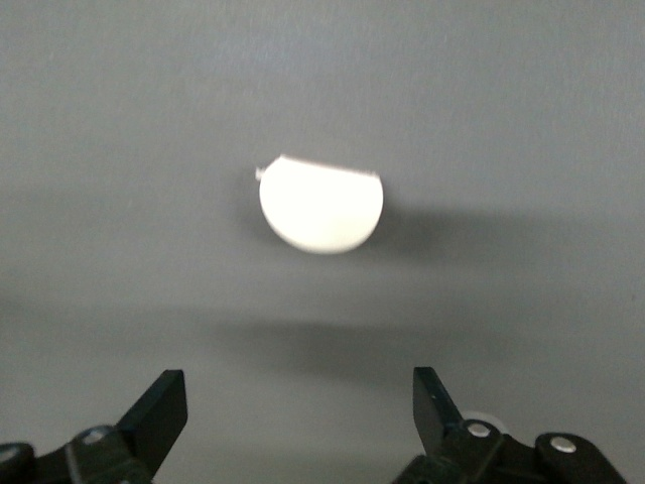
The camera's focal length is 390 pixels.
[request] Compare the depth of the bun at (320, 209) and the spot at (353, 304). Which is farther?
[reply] the spot at (353, 304)
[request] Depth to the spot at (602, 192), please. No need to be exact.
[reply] around 218 mm
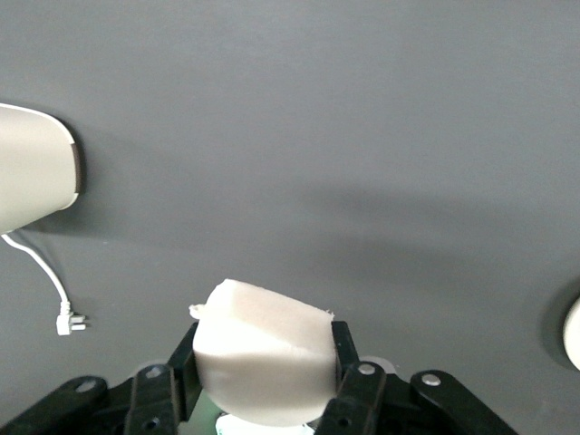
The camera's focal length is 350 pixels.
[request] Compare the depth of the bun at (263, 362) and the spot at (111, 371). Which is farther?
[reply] the spot at (111, 371)
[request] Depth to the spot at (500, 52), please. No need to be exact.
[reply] around 404 mm
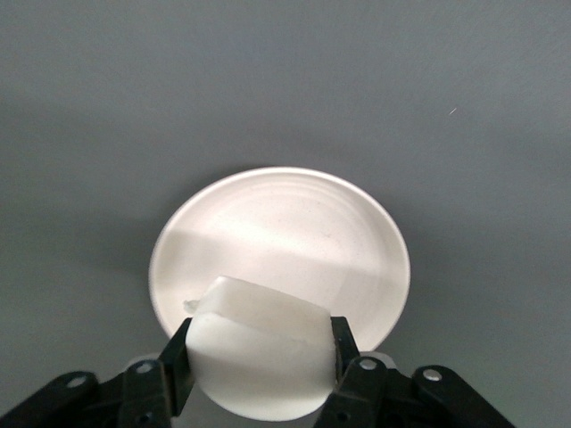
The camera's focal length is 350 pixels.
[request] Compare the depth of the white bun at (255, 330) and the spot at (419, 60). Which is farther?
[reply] the spot at (419, 60)
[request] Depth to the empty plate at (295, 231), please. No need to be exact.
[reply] around 271 mm
